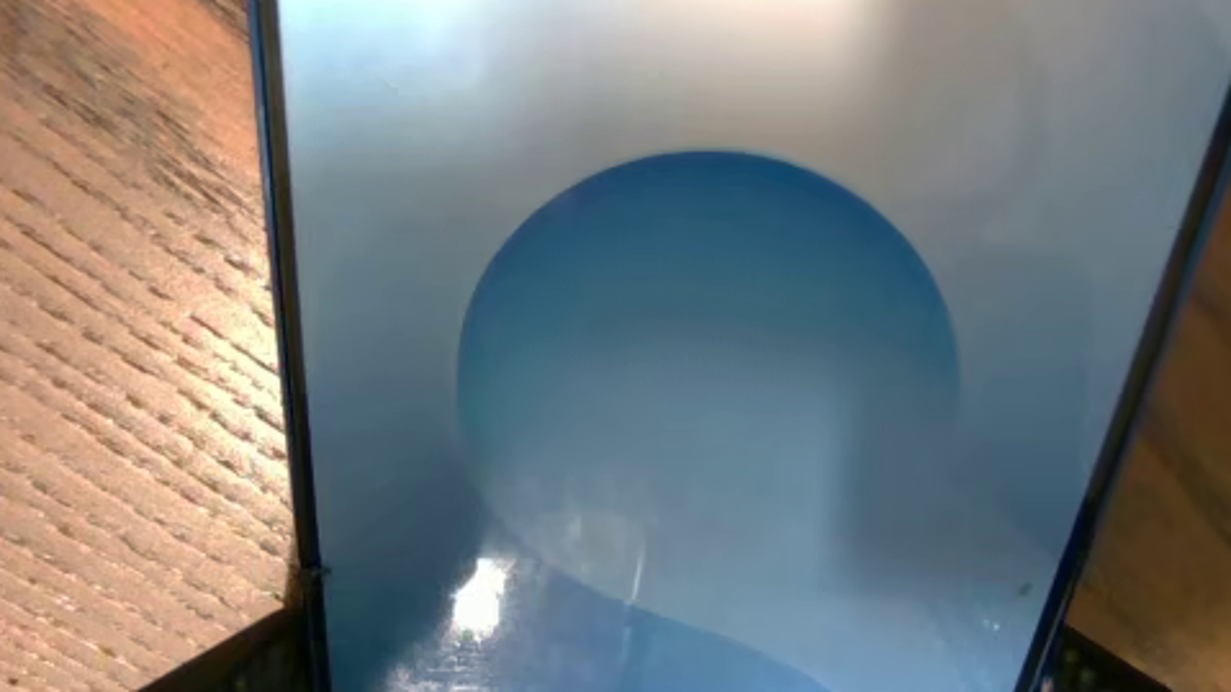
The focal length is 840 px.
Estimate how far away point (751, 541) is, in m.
0.084
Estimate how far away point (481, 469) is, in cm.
8.3
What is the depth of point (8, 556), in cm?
9.2
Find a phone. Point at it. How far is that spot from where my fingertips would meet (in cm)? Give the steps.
Where the fingertips would meet: at (661, 659), depth ≈ 9.5 cm
Phone: at (746, 171), depth ≈ 7.2 cm
Ahead = object depth − fingertip depth = 7.2 − 9.5 = -2.3 cm
Right of the fingertips ≈ 0.8 cm
Down from the fingertips ≈ -5.0 cm
Distance = √(ahead² + right² + down²) = √((-2.3)² + 0.8² + (-5.0)²) = 5.6 cm
